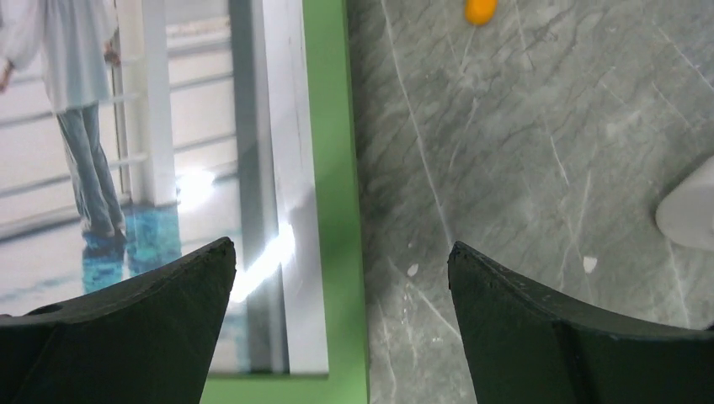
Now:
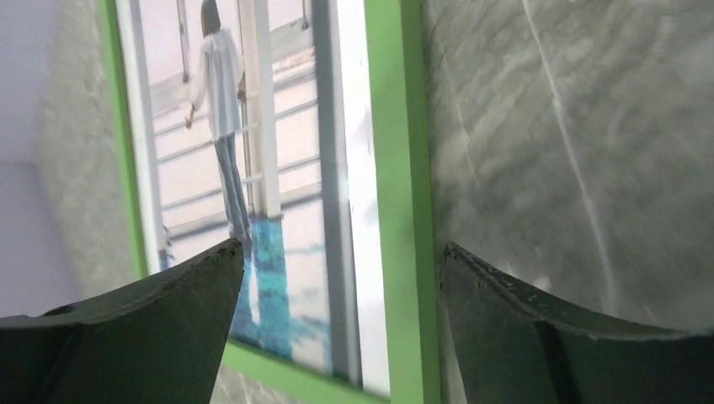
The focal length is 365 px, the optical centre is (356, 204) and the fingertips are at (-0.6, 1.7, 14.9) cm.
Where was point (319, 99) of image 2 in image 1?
[235, 72]
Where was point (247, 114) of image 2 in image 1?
[121, 81]
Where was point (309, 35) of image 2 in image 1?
[223, 3]
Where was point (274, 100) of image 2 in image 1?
[167, 68]
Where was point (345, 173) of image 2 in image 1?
[270, 154]
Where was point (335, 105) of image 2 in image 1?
[257, 82]
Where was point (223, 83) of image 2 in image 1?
[77, 39]
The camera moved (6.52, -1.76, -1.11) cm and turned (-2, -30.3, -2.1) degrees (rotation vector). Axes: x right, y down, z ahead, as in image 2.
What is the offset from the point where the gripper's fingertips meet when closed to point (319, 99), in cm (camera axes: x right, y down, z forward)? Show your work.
In image 1: (235, 72)
Lens distortion: small
Without the rotation = (235, 72) rotated by (2, 30.3, 2.1) degrees = (438, 60)
Disparity in x = 438 - 319 = 119 px
Pixels from centre = 438 - 356 = 82 px
Depth = (focal length * move right - pixels from centre * move ahead) / disparity = (365 * 6.52 - 82 * (-1.11)) / 119 = (2379.8 - (-91.02)) / 119 = 2470.82 / 119 = 20.8 cm
Right of the camera = (x - centre x) * depth / focal length = (319 - 356) * 20.8 / 365 = -2.1 cm
Down from the camera = (y - centre y) * depth / focal length = (99 - 204) * 20.8 / 365 = -6.0 cm
Offset = (right, down, depth) - fingertips = (-2.1, -6.0, 20.8) - (-0.6, 1.7, 14.9) = (-1.5, -7.7, 5.9) cm
If I closed now, would that point be between the fingertips? no
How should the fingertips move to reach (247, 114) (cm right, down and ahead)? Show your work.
In image 1: (121, 81)
Lens distortion: small
Without the rotation = (121, 81) rotated by (2, 30.3, 2.1) degrees = (343, 83)
Disparity in x = 343 - 247 = 96 px
Pixels from centre = 343 - 356 = -13 px
Depth = (focal length * move right - pixels from centre * move ahead) / disparity = (365 * 6.52 - (-13) * (-1.11)) / 96 = (2379.8 - 14.43) / 96 = 2365.37 / 96 = 24.6 cm
Right of the camera = (x - centre x) * depth / focal length = (247 - 356) * 24.6 / 365 = -7.3 cm
Down from the camera = (y - centre y) * depth / focal length = (114 - 204) * 24.6 / 365 = -6.1 cm
Offset = (right, down, depth) - fingertips = (-7.3, -6.1, 24.6) - (-0.6, 1.7, 14.9) = (-6.7, -7.8, 9.7) cm
If I closed now, would that point be between the fingertips? no
